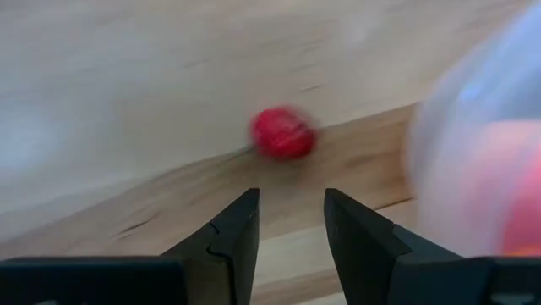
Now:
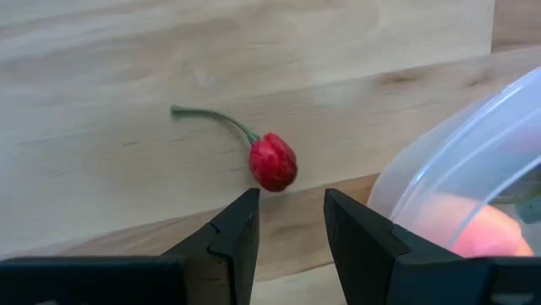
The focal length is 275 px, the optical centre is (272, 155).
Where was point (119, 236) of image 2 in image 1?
[186, 172]
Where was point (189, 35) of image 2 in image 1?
out of view
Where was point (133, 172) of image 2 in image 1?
[197, 97]
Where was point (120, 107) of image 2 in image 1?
[180, 20]
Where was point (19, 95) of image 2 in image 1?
[75, 13]
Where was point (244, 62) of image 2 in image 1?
out of view
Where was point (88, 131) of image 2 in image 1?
[147, 52]
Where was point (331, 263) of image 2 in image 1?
[412, 198]
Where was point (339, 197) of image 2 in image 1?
on the gripper
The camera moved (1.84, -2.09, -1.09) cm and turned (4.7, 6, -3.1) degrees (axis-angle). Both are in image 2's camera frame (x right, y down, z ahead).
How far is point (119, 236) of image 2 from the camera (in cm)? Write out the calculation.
Match in image 1: (186, 172)
Lens distortion: small
With the camera's turn undone = (186, 172) rotated by (-4.7, -6, 3.1) degrees = (151, 190)
Shift in y = 190 - 236 = -46 px
Pixels from centre = 190 - 155 = 35 px
Depth = (focal length * move down - pixels from centre * move ahead) / shift = (275 * (-2.09) - 35 * (-1.09)) / (-46) = (-574.75 - (-38.15)) / (-46) = -536.6 / (-46) = 11.7 cm
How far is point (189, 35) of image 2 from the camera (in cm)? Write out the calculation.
Match in image 1: out of view, so can't triangulate
Depth by eye ≈ 9.6 cm
